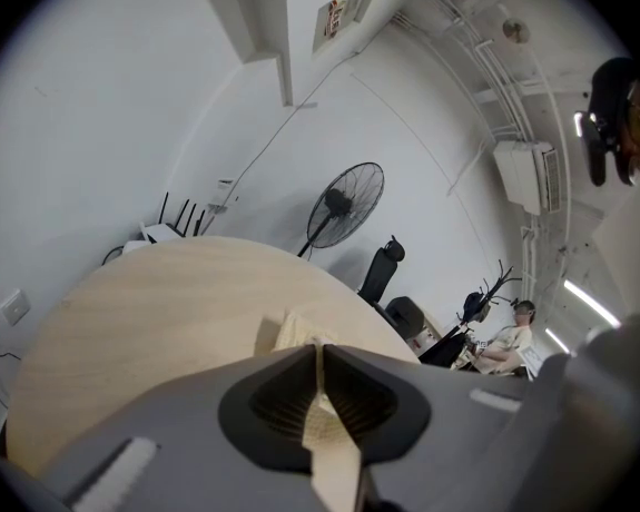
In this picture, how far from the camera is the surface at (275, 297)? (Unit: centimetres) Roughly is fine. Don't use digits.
Thirty-six centimetres.
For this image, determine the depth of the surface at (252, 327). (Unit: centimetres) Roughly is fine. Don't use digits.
Twenty-five centimetres.
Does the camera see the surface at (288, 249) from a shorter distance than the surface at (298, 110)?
No.
